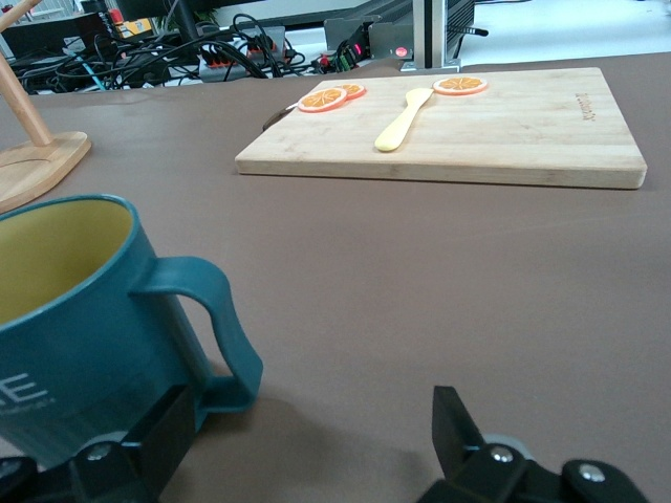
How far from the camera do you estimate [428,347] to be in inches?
7.89

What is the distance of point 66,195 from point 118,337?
35.9 cm

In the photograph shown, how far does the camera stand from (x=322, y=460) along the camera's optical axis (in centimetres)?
16.4

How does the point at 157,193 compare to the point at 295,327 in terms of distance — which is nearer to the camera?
the point at 295,327

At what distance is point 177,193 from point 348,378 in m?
0.27

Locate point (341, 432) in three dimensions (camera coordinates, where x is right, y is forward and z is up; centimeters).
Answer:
(0.1, 17.2, -7.5)

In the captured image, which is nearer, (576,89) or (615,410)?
(615,410)

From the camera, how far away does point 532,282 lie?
0.739 ft

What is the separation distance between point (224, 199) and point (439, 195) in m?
0.18

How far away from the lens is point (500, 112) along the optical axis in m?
0.38

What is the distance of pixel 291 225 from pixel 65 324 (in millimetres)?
198

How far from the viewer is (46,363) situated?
12.0 centimetres

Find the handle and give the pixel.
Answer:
(203, 321)

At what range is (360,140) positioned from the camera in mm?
372

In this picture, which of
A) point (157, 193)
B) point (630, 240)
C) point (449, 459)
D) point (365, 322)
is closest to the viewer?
point (449, 459)

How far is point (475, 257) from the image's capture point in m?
0.25

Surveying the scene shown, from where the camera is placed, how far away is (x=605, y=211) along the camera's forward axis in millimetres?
267

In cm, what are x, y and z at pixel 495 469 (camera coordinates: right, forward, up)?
(3.9, 10.0, -5.3)
